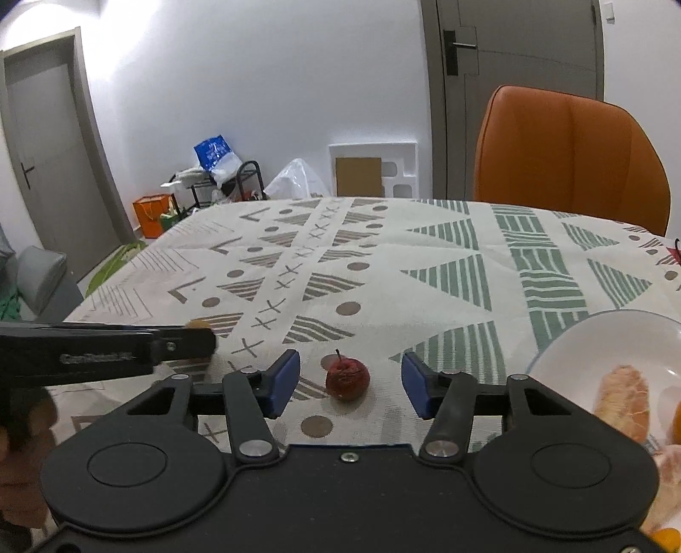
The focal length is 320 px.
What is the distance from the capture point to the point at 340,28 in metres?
1.182

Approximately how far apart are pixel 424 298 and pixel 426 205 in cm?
18.7

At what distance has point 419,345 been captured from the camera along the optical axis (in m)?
0.200

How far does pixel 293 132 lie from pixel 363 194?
0.527 metres

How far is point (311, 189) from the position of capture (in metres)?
1.540

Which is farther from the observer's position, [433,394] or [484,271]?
[484,271]

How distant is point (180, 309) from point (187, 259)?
107 mm

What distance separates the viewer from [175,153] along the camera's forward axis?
6.054ft

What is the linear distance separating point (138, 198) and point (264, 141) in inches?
55.36

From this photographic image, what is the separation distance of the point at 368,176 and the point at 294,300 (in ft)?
4.704

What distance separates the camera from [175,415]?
0.064 m

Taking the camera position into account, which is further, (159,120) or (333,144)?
(159,120)

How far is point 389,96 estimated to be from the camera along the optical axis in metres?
1.349

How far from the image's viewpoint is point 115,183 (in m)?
2.065

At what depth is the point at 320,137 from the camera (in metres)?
1.570

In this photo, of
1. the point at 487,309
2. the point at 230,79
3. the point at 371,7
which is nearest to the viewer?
the point at 487,309

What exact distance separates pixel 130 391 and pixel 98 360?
13.1cm

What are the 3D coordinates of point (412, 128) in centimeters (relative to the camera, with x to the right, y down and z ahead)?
(30.4, -74.9, 141.3)

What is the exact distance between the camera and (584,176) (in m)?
0.502

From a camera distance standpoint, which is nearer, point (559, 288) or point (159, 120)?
point (559, 288)

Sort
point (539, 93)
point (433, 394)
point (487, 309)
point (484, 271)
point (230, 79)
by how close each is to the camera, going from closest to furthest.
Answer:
1. point (433, 394)
2. point (487, 309)
3. point (484, 271)
4. point (539, 93)
5. point (230, 79)

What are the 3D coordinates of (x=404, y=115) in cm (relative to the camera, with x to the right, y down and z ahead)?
(26.4, -80.4, 138.7)

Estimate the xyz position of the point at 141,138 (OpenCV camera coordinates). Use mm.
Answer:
(-1577, -1077, 1833)
